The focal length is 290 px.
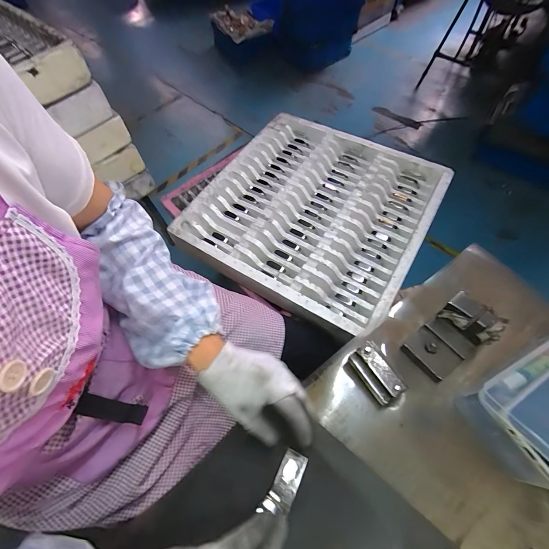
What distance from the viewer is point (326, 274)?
2.141 feet

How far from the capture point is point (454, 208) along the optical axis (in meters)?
1.742

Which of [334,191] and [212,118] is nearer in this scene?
[334,191]

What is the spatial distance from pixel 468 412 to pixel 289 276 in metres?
0.419

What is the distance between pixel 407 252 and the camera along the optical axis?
666 millimetres

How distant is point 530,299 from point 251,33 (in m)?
2.730

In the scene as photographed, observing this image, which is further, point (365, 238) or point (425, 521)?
point (365, 238)

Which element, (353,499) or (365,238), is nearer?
(353,499)

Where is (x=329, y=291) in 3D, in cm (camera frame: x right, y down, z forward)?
(12.2, 3.8, 65.1)

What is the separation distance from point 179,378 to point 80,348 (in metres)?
0.235

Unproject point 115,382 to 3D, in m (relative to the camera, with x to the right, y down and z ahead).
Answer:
(-0.199, 0.136, 0.365)

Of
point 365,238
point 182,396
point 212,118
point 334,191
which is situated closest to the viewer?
point 182,396

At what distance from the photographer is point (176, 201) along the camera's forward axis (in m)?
0.919

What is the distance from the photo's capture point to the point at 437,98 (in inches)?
87.23

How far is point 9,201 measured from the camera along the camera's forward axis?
8.03 inches

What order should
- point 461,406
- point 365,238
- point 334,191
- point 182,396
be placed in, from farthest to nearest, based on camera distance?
point 334,191, point 365,238, point 182,396, point 461,406

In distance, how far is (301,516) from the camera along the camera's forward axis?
33.2cm

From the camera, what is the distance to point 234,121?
2.022m

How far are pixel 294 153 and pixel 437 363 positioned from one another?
72.0 cm

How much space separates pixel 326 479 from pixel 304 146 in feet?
2.807

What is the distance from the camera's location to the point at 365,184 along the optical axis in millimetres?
775

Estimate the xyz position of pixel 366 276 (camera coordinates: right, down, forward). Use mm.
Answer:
(215, 5, 678)

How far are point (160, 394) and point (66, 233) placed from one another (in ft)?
0.935
